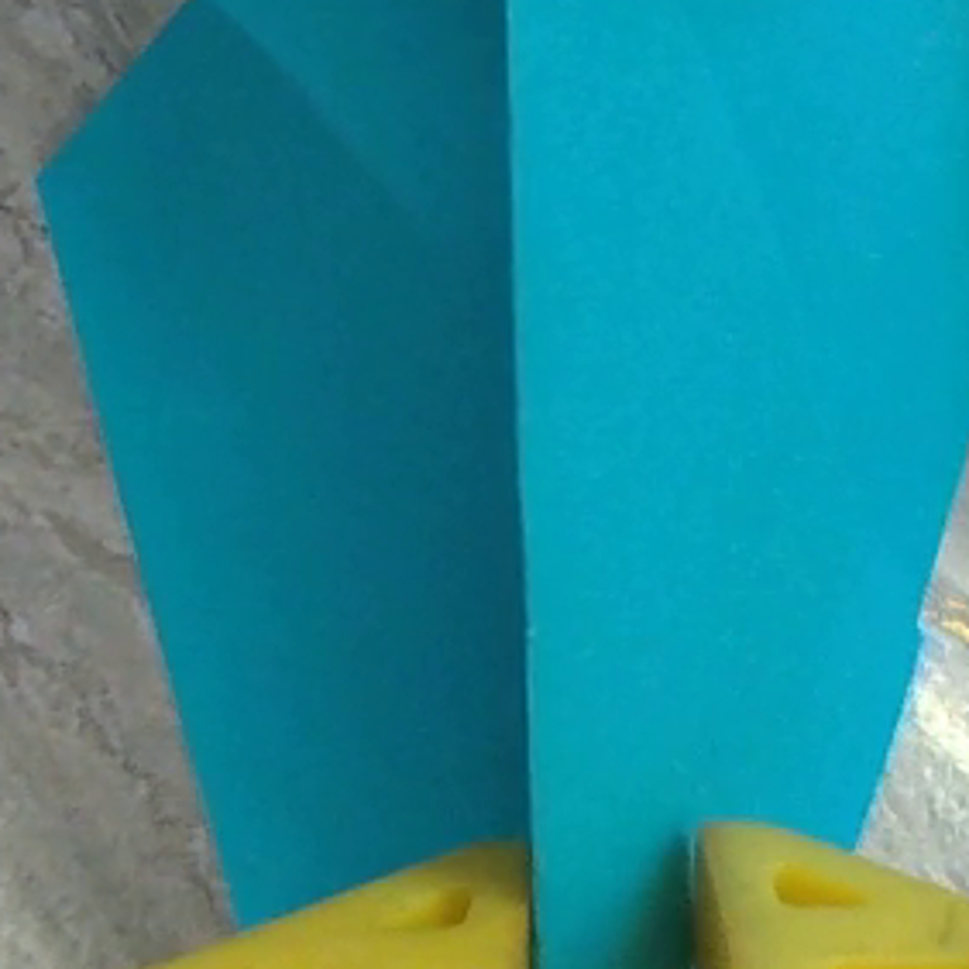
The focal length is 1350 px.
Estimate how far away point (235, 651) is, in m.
0.12
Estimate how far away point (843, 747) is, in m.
0.12
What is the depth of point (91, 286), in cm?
12.5
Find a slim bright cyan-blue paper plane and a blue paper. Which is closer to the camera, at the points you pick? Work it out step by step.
Slim bright cyan-blue paper plane: pixel (396, 431), depth ~ 12.5 cm
Blue paper: pixel (740, 664), depth ~ 10.3 cm
Compare the depths: 10.3 < 12.5
Answer: blue paper
